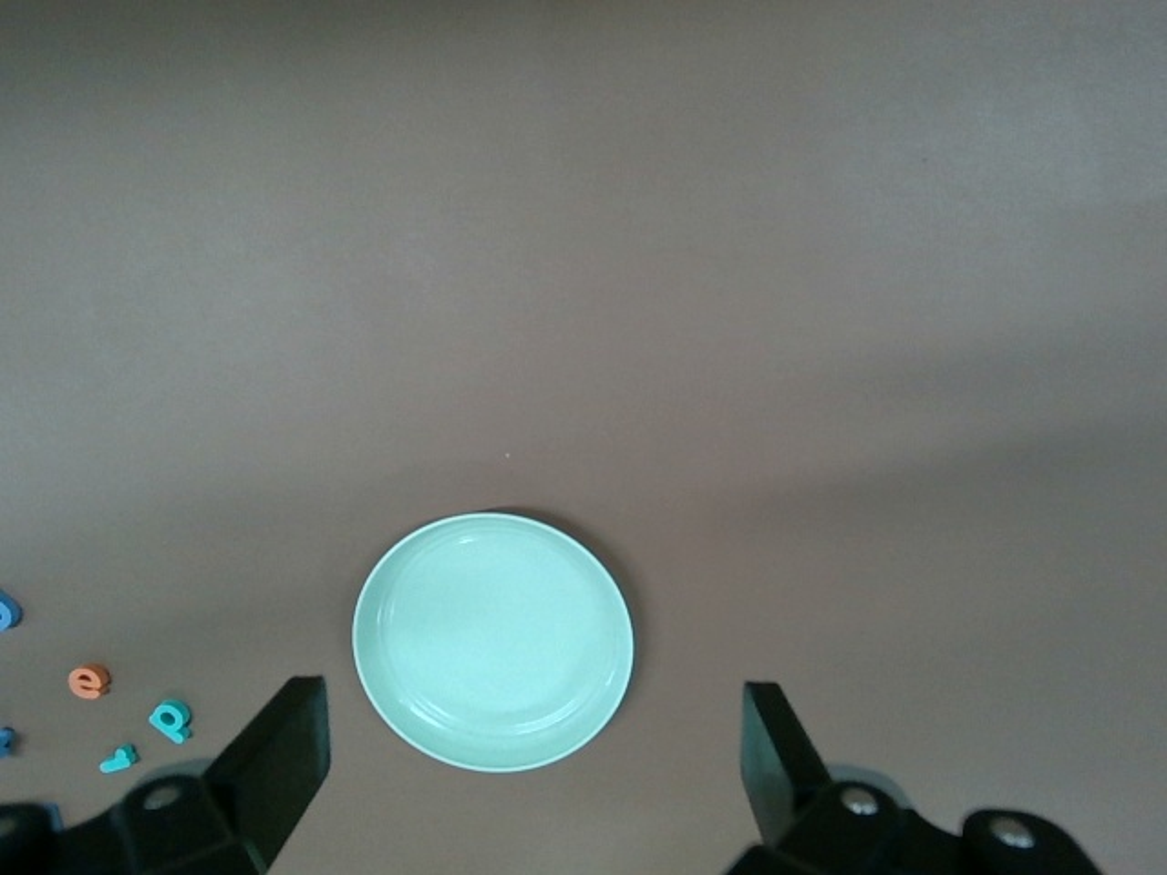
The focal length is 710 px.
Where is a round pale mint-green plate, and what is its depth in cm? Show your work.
Position in the image: (493, 627)
Endpoints: (354, 641), (631, 641)
Span in the image = 631 - 354 = 277 px
Physical span: about 19.7 cm
Distance = focal length * physical span / span in the image = 710 * 19.7 / 277 = 50.5 cm
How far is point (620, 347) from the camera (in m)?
0.47
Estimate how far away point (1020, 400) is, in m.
0.47
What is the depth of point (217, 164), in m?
0.46
